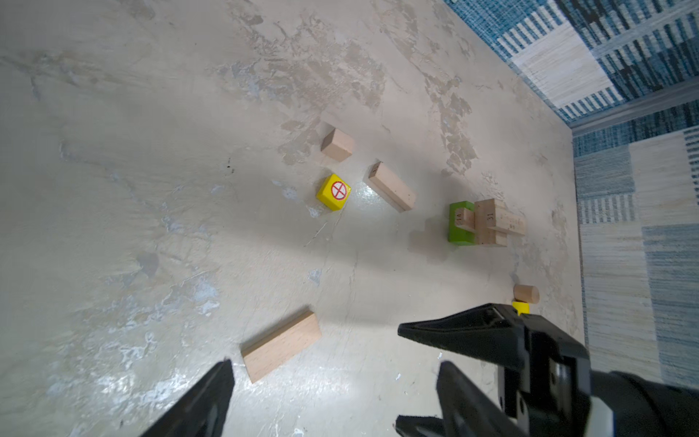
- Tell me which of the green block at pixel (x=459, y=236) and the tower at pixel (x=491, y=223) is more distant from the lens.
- The green block is further.
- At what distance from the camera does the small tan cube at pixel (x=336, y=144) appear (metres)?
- The small tan cube at pixel (x=336, y=144) sits about 0.28 metres away.
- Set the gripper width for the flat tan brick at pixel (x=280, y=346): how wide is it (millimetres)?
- Looks like 31 millimetres.
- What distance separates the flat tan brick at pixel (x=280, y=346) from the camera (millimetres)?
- The camera is 235 millimetres from the flat tan brick at pixel (x=280, y=346).
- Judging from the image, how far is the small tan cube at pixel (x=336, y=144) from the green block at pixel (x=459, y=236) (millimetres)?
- Around 241 millimetres, point to point.
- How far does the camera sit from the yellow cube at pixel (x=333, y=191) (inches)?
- That's 11 inches.
